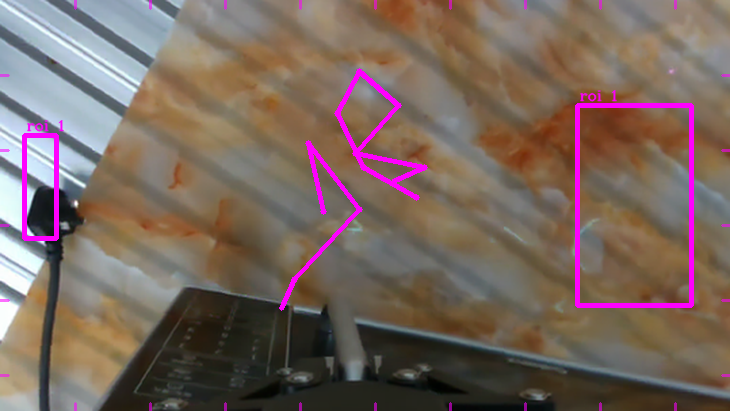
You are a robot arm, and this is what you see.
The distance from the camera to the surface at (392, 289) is 48.8 cm.
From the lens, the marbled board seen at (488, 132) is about 47.9 cm away.
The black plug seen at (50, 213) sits 42.5 cm from the camera.
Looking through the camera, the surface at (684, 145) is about 49.8 cm away.
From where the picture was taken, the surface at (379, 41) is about 46.1 cm away.
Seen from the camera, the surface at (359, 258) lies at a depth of 48.1 cm.
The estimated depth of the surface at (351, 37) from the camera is 45.8 cm.
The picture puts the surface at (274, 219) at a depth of 47.0 cm.
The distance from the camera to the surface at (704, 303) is 51.8 cm.
